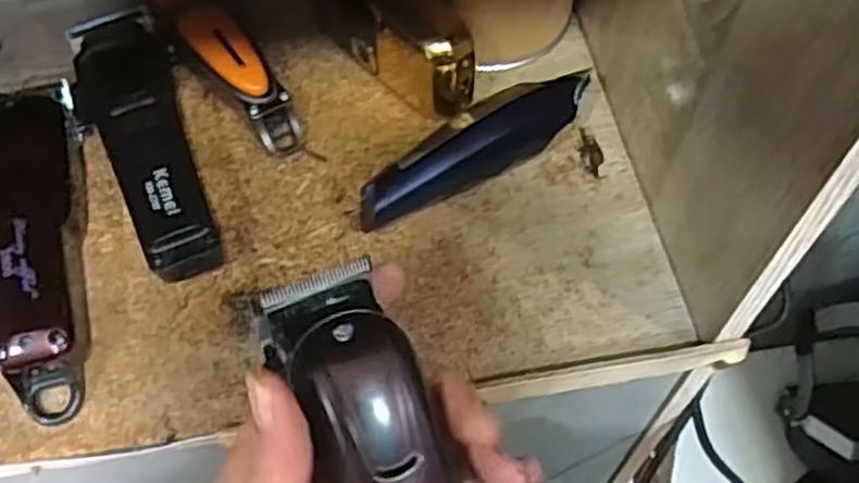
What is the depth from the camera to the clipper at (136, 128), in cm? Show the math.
Opposite edges: (105, 15), (178, 281)
Actual size across the line of sight ≈ 14.1 cm
Size in the image = sqrt((178 - 105)^2 + (281 - 15)^2) = 276 px
Focal length ≈ 800 px
Depth = focal length * actual size / size in the image = 800 * 14.1 / 276 = 40.9 cm
